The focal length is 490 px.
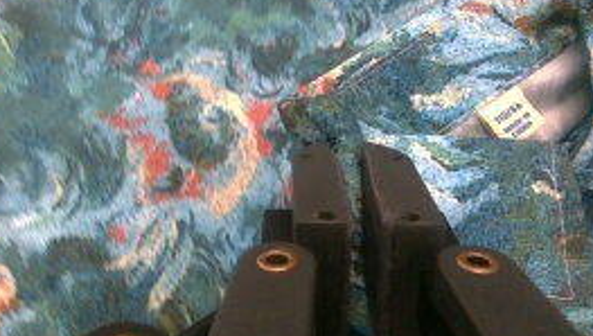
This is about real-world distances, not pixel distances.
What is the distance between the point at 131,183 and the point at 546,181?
4.66 inches

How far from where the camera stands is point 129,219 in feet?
0.49

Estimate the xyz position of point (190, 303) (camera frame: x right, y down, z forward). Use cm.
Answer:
(-2.9, 3.7, 13.3)

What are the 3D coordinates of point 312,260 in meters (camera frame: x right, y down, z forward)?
(0.002, 0.014, 0.074)

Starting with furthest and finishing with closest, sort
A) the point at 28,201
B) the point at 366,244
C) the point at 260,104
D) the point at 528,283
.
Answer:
the point at 260,104 → the point at 28,201 → the point at 366,244 → the point at 528,283

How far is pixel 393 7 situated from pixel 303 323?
0.18m

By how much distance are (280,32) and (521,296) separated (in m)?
0.16

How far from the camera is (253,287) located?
0.223ft

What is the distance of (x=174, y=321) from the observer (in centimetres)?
12.7

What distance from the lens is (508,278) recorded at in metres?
0.07

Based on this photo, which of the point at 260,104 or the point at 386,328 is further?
the point at 260,104

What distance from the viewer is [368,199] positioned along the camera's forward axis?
0.09m

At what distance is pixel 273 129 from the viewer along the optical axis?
0.562 ft

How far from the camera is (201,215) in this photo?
0.496 ft

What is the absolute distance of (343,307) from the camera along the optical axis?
0.272 feet

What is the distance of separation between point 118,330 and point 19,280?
9.6 centimetres

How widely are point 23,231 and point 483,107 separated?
0.14 meters

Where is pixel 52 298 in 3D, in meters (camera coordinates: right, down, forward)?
(-0.069, 0.037, 0.138)

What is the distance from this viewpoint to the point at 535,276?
9.5cm

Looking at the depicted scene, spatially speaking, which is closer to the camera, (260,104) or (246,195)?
(246,195)

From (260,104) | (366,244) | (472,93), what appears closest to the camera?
(366,244)

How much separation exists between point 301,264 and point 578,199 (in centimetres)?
6.5

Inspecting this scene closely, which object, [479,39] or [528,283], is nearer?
[528,283]
